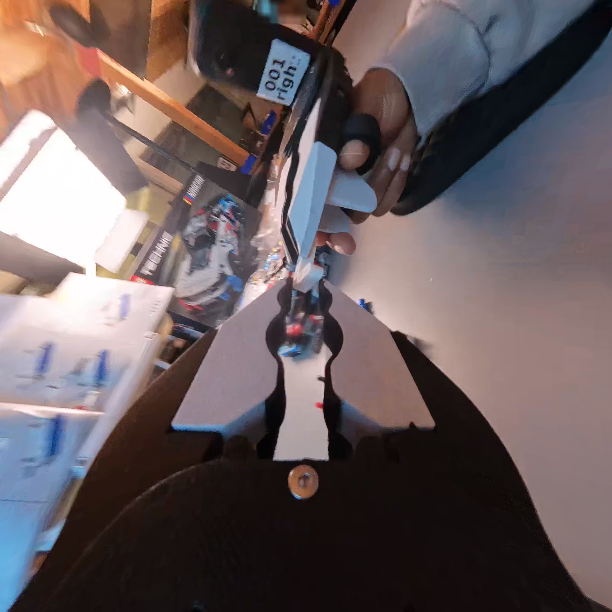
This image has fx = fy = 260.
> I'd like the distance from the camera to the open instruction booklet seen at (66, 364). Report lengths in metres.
0.397 m
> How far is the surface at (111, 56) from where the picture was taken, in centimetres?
331.3 cm
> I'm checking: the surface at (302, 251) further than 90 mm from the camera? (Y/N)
Y
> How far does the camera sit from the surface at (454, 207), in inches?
8.6 in
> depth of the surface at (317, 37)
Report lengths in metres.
2.092 m
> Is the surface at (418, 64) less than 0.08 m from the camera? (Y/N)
N
